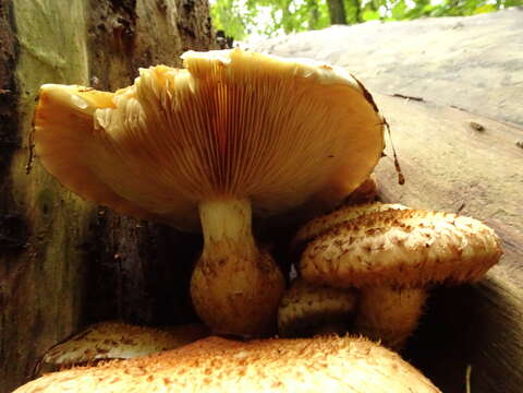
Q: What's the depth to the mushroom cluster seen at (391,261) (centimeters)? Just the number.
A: 17.5
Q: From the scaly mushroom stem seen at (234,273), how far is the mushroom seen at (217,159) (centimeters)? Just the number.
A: 3.9
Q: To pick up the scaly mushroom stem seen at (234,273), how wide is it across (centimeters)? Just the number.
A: 3.0
